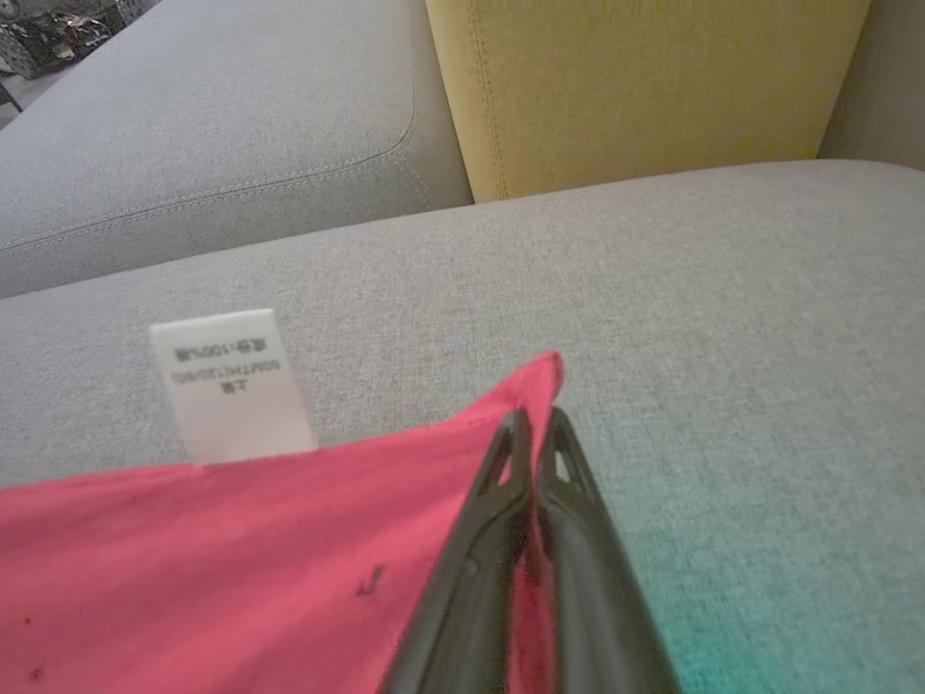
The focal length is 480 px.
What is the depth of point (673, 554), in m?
0.128
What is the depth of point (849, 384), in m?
0.158
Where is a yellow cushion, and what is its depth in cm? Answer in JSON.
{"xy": [624, 90], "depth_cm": 32.7}
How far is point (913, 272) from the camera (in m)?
0.197
